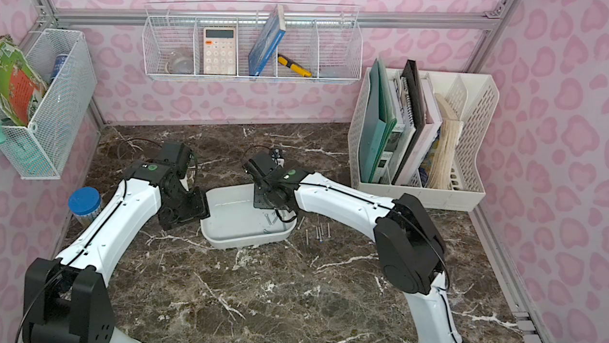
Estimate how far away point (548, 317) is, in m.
0.85
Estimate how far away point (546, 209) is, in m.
0.86
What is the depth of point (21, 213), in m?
0.88
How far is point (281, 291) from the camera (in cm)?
86.9
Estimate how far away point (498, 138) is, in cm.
102.7
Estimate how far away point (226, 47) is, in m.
0.97
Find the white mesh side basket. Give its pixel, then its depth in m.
(38, 148), 0.745 m
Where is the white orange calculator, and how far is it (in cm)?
(219, 43), 96.7 cm
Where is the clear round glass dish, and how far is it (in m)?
(178, 64), 0.955 m
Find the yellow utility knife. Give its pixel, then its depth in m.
(284, 60), 1.001 m
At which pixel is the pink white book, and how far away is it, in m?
(431, 129), 0.810 m
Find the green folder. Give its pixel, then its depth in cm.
(377, 127), 81.6 cm
